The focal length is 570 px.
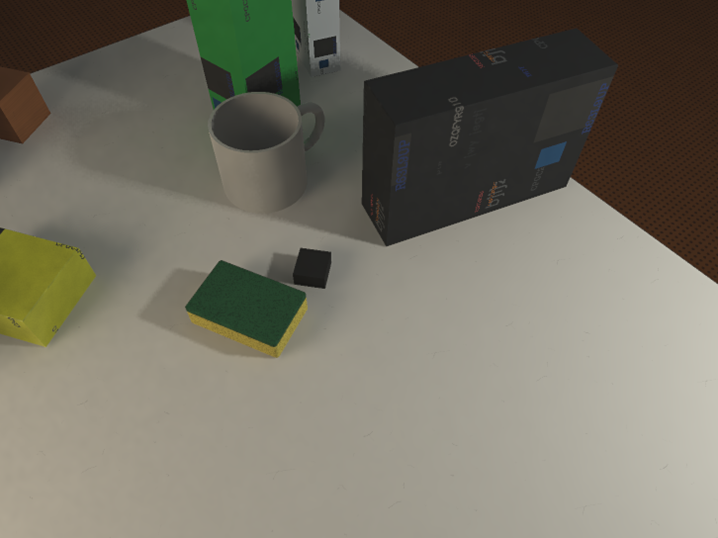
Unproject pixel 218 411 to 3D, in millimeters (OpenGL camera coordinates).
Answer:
(-113, -115, -459)

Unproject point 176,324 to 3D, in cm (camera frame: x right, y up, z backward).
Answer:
(-16.0, -4.9, -50.6)

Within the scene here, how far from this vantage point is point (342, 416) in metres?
0.46

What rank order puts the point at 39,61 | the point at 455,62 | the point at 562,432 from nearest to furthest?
the point at 562,432
the point at 455,62
the point at 39,61

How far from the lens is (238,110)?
0.58m

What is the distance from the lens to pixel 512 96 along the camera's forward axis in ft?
1.53

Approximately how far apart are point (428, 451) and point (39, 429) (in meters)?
0.30

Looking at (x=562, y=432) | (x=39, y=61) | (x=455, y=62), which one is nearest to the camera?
(x=562, y=432)

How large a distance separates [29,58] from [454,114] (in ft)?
6.73

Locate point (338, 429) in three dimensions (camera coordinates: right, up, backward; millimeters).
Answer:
(-16, -127, -451)

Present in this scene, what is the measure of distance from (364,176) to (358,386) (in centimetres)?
20.3

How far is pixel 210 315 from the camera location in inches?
18.97

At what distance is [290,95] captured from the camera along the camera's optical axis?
0.66 m

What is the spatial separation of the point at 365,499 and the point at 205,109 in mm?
480

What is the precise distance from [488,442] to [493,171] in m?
0.25

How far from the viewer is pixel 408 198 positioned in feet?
1.69

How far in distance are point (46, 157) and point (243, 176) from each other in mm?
245

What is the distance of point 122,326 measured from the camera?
1.656 ft

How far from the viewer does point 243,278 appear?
1.657 ft

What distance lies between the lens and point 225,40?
1.832 feet

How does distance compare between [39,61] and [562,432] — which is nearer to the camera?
[562,432]

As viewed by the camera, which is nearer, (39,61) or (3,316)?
(3,316)
